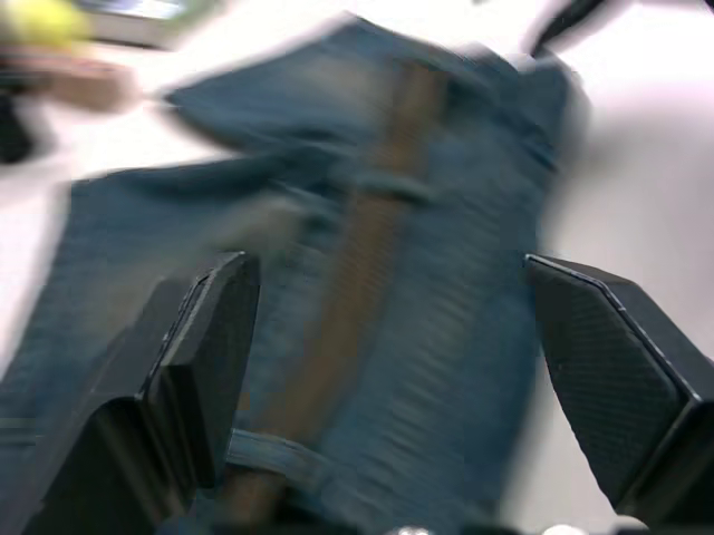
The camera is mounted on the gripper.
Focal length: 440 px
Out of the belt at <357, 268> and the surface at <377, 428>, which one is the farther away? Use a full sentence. Comparing the belt at <357, 268> with the surface at <377, 428>, the object at greater depth is the belt at <357, 268>.
